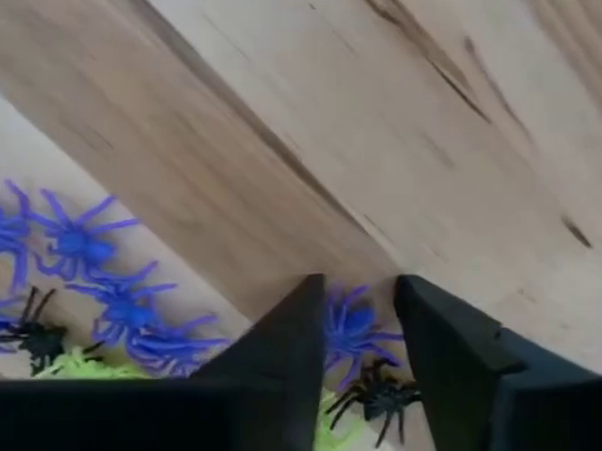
If a loop walks image rows from top to bottom, which of the black spider at x=376, y=397 or the purple spider at x=353, y=327 does it hit last?
(A) the purple spider
(B) the black spider
-> B
If a horizontal line sweeps up the photo from its bottom edge, which would it touch first, the black spider at x=376, y=397 or the purple spider at x=353, y=327?
(A) the purple spider
(B) the black spider
-> B
